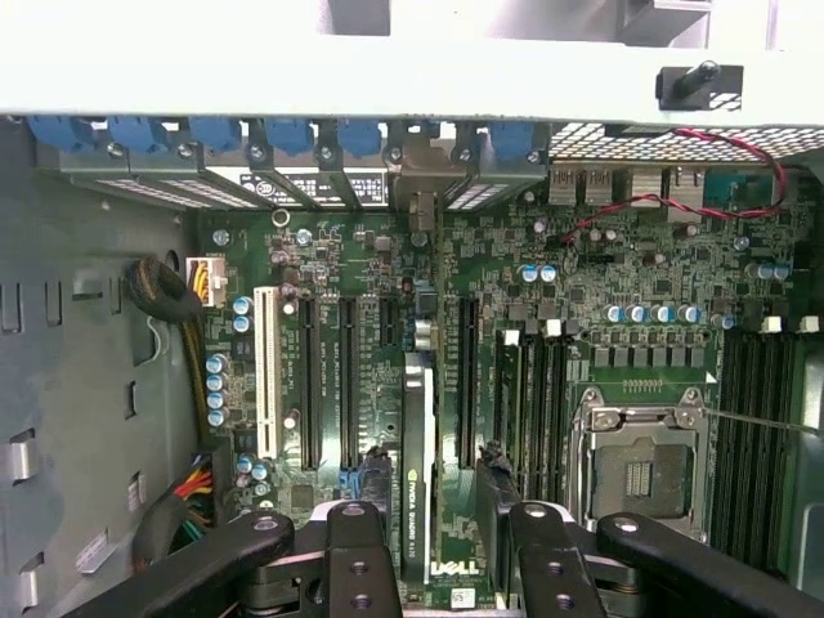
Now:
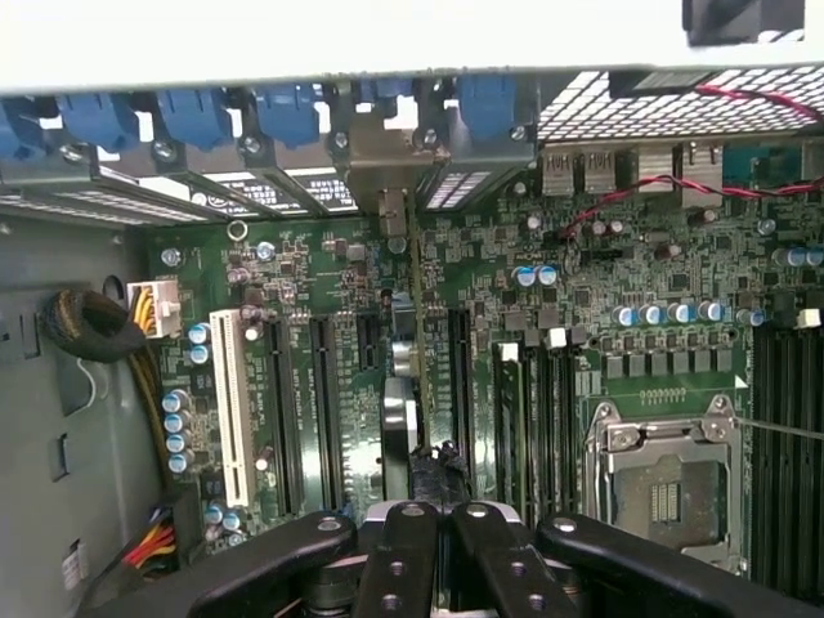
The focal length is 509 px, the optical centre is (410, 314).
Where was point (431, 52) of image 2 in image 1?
[480, 103]
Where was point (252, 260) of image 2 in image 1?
[292, 245]
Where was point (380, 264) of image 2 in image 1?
[403, 255]
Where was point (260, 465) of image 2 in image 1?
[288, 423]
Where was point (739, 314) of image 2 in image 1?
[713, 318]
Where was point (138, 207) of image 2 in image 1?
[210, 194]
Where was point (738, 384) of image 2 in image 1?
[708, 379]
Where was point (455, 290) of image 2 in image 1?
[466, 281]
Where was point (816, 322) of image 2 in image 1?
[778, 328]
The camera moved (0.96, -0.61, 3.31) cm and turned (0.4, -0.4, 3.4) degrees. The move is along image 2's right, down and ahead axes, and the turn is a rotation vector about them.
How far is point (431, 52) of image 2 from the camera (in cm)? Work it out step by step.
Same point in image 1: (480, 103)
Lens distortion: small
Without the rotation = (480, 103) rotated by (-0.4, 0.4, -3.4) degrees = (471, 103)
Parallax in y = 103 - 52 = 51 px
Pixels from centre = 103 - 314 = -211 px
Depth = (focal length * move down - pixels from centre * move ahead) / parallax = (509 * (-0.61) - (-211) * 3.31) / 51 = (-310.49 - (-698.41)) / 51 = 387.92 / 51 = 7.6 cm
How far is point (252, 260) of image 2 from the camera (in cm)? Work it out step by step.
Same point in image 1: (292, 245)
Lens distortion: small
Without the rotation = (292, 245) rotated by (-0.4, 0.4, -3.4) degrees = (292, 256)
Parallax in x = 292 - 252 = 40 px
Pixels from centre = 292 - 410 = -118 px
Depth = (focal length * move right - pixels from centre * move ahead) / parallax = (509 * 0.96 - (-118) * 3.31) / 40 = (488.64 - (-390.58)) / 40 = 879.22 / 40 = 22.0 cm
